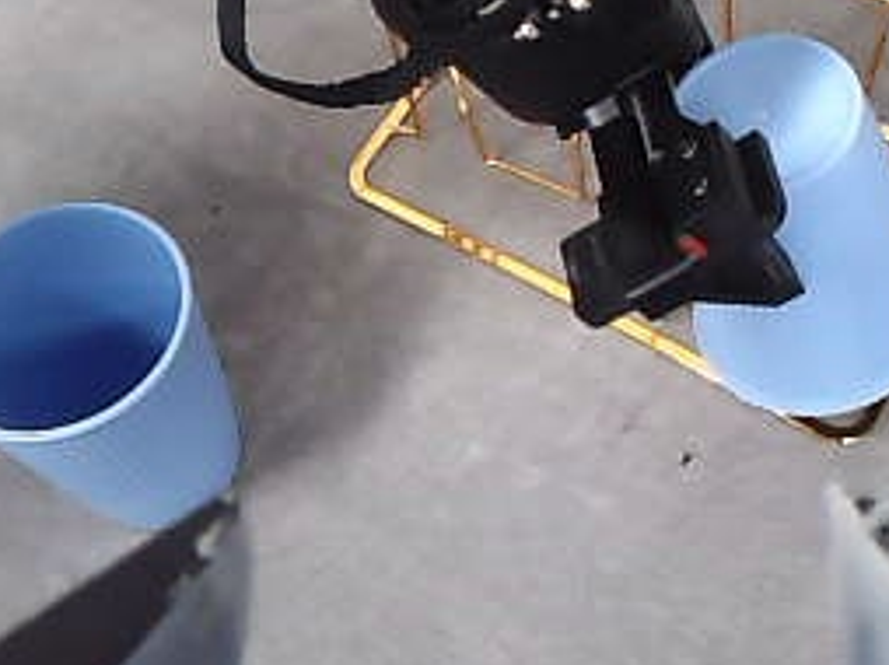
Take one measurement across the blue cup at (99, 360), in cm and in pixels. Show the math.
Physical size ≈ 7.9 cm
Opposite edges: (32, 467), (173, 246)
Size in pixels = sqrt((173 - 32)^2 + (467 - 246)^2) = 262 px
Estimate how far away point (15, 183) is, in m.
0.640
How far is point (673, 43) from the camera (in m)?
0.381
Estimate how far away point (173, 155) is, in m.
0.640
